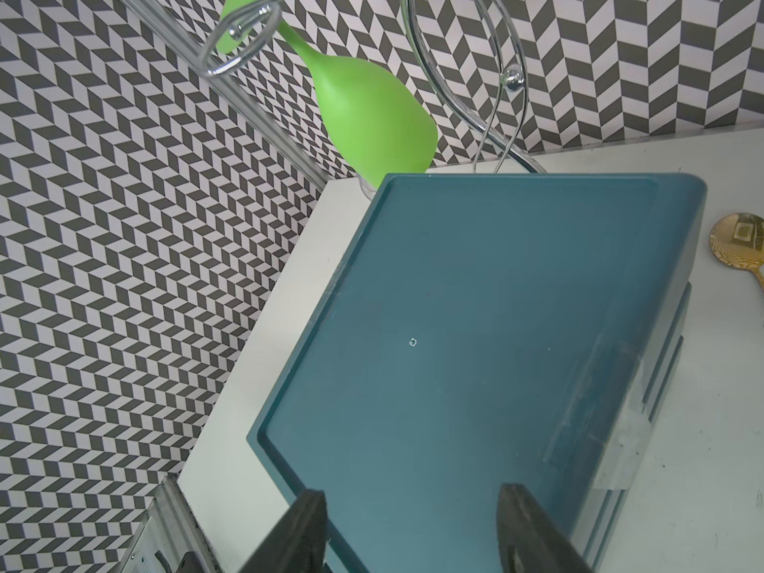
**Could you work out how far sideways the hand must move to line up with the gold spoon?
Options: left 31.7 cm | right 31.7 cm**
right 31.7 cm

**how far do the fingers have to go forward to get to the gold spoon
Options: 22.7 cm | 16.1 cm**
22.7 cm

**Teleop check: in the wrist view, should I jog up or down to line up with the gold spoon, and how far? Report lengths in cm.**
Up 1.0 cm

